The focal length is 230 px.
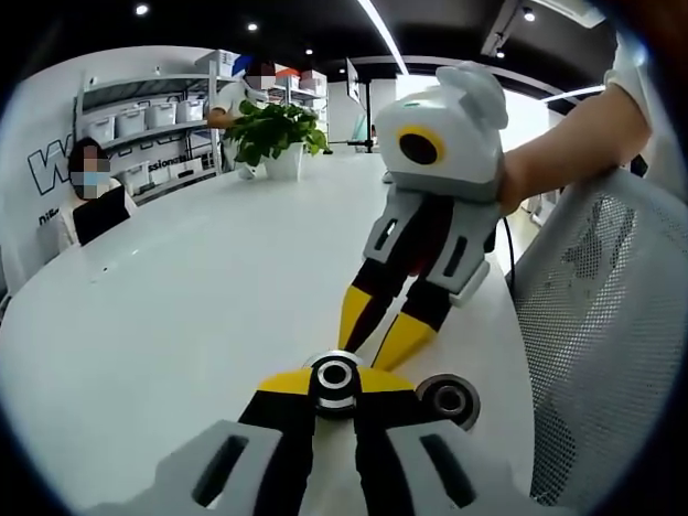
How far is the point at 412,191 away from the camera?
159mm

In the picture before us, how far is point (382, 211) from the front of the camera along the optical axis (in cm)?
42.8

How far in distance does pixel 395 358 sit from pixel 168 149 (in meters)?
3.03

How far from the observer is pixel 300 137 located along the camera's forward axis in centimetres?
69.0

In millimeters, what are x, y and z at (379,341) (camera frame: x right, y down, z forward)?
(27, 63, 167)

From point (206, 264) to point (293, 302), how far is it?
153 millimetres

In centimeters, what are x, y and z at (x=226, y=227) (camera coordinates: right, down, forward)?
(-21.1, -5.5, 38.0)

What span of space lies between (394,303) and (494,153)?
14.9 centimetres

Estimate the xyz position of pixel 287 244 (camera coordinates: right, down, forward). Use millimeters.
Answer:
(-78, -19, 313)

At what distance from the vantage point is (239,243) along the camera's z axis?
32.0 cm

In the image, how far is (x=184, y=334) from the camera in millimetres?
163

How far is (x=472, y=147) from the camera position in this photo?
0.10 meters

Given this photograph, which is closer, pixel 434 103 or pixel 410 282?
pixel 434 103

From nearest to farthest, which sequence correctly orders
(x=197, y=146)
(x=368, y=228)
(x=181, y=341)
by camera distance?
1. (x=181, y=341)
2. (x=368, y=228)
3. (x=197, y=146)

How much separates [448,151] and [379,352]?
4.68 inches

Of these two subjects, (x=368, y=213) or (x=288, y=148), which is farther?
(x=288, y=148)

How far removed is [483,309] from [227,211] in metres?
0.51

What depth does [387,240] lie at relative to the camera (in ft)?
0.52

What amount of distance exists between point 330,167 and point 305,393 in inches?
39.75

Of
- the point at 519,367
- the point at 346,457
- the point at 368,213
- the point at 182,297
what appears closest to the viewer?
the point at 346,457

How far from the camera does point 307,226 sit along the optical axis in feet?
1.20

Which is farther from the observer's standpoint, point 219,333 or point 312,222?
point 312,222

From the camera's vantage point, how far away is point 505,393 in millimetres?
113
